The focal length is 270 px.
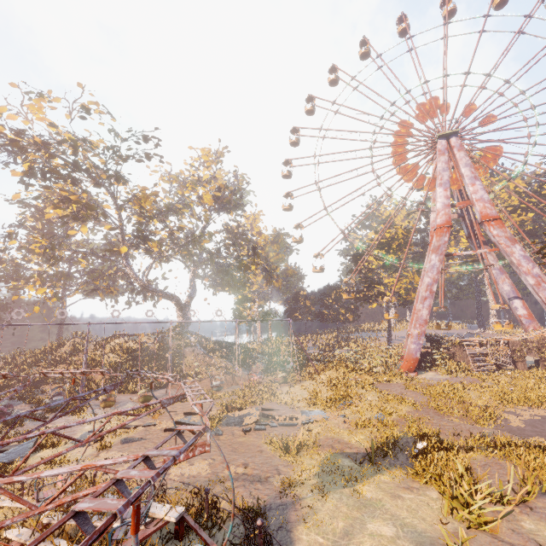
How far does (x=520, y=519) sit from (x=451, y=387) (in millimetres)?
15580

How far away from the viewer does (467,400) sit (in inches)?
698

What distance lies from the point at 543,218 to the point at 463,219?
1319 inches

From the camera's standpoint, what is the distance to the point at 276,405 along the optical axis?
18.9m

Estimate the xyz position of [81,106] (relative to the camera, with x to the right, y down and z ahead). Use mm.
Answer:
(-16377, -14262, 23344)

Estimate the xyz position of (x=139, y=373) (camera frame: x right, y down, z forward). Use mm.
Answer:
(-2969, 2229, 6070)

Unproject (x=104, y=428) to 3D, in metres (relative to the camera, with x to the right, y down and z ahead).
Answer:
(-9.52, 8.80, 15.42)

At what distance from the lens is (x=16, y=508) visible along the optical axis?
773cm

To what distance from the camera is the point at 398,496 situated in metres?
8.05

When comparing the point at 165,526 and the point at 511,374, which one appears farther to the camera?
the point at 511,374

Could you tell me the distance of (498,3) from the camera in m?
34.8

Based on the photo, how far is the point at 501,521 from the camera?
6.93 meters

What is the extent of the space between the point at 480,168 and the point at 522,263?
546 inches

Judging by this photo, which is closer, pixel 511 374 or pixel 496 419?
pixel 496 419

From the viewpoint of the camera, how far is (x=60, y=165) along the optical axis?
902 inches

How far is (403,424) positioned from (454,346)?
19.7 m

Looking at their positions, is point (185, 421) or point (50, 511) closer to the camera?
point (50, 511)

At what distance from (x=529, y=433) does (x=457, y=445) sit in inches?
261

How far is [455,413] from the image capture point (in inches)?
622

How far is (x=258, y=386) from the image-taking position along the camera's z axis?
2488 cm

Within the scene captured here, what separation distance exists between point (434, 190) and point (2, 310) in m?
69.8

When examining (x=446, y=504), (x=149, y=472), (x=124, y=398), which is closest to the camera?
(x=149, y=472)

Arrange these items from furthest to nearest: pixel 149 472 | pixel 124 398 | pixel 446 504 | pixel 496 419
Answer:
pixel 124 398
pixel 496 419
pixel 446 504
pixel 149 472
